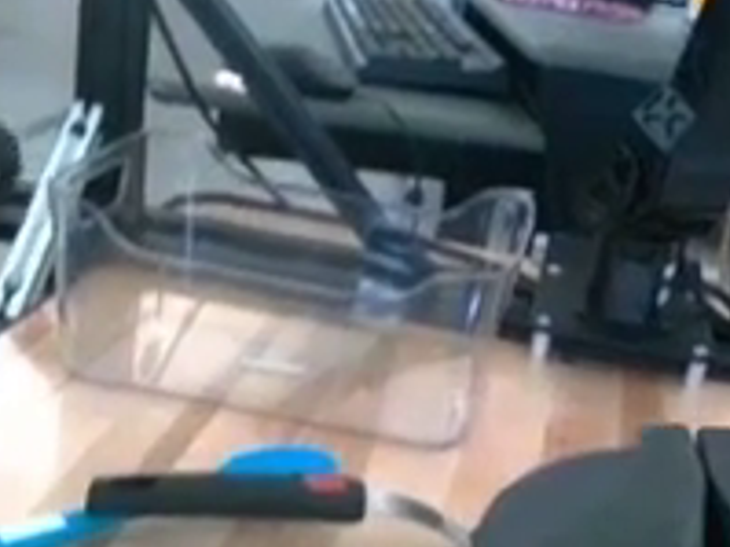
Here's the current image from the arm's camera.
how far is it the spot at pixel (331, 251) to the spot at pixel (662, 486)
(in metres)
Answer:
~0.707 metres
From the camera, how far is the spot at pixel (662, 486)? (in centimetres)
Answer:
~8.5 centimetres
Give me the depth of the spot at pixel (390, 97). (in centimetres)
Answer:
~115.8 centimetres
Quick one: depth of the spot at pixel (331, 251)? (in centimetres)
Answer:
~79.1 centimetres
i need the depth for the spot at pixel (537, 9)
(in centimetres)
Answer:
~134.1 centimetres
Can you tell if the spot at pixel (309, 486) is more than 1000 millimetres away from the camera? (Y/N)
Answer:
N
